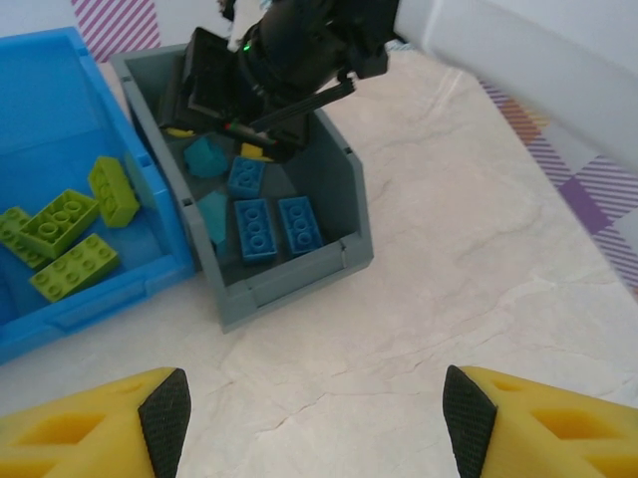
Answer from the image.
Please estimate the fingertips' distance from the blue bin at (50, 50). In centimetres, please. 40.1
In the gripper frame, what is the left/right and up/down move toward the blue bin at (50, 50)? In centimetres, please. 23.4 left, 7.3 up
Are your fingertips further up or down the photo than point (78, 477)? up
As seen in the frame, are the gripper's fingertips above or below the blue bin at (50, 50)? below
